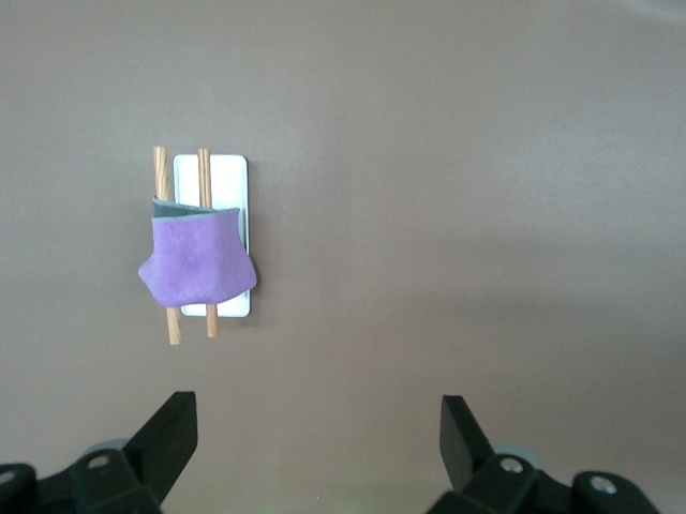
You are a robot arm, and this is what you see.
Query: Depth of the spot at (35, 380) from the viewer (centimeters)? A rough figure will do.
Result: 67 centimeters
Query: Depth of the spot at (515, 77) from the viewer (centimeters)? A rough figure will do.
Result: 57 centimeters
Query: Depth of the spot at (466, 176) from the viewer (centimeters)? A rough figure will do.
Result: 60 centimeters
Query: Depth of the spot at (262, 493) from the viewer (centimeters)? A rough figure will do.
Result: 69 centimeters
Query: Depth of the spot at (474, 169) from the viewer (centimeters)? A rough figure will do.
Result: 60 centimeters
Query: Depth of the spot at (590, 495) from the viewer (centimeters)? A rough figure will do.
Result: 9 centimeters
